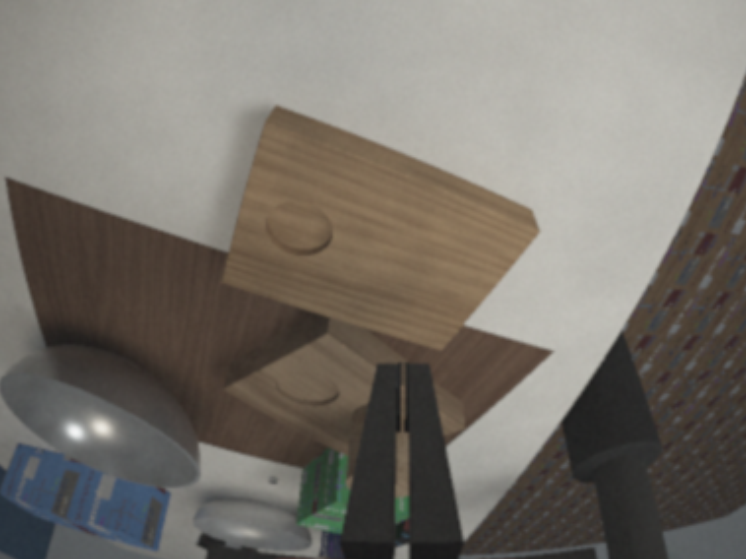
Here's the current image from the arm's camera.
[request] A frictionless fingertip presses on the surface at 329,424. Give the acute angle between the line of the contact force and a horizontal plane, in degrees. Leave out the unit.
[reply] 90
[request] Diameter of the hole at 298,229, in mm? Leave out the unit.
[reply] 29
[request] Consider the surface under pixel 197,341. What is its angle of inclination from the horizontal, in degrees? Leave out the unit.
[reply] 0
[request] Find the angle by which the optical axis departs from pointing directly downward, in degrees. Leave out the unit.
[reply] 44
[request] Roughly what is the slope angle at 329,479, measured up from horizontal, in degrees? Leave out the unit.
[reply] 90
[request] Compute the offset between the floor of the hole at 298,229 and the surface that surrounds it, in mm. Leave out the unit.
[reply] 5
